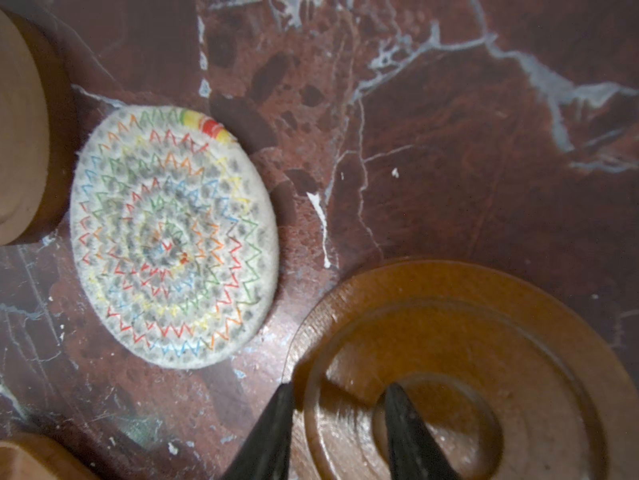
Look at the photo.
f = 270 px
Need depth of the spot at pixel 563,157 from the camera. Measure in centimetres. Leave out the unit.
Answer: 7.4
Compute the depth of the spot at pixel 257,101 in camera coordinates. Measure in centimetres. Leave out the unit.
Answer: 10.4
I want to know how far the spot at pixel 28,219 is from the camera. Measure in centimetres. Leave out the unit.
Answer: 13.7
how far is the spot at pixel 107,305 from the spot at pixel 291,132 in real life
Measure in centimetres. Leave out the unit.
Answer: 11.5
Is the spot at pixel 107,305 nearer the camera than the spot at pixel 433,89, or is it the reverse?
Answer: spot at pixel 433,89
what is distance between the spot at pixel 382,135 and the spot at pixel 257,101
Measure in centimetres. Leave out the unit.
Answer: 4.9
